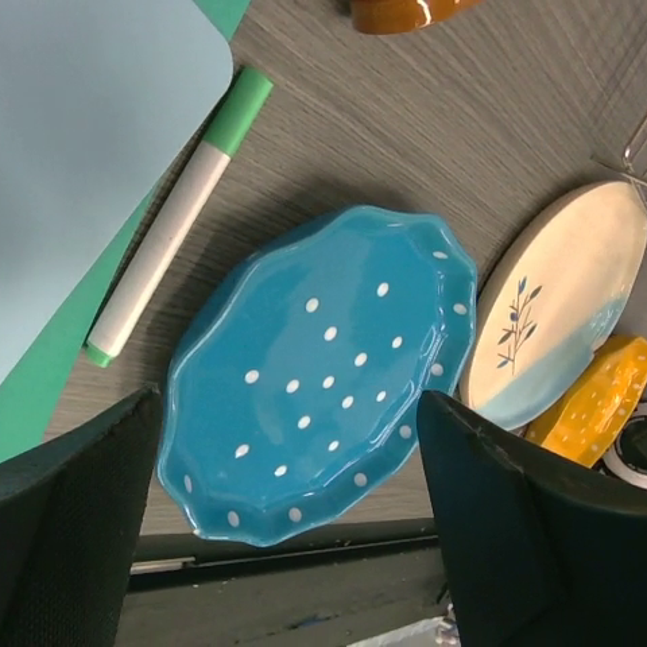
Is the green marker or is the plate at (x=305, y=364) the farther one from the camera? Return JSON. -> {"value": "plate"}
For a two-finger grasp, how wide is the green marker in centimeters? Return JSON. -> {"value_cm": 1}
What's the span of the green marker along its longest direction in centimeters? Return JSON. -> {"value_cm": 12}
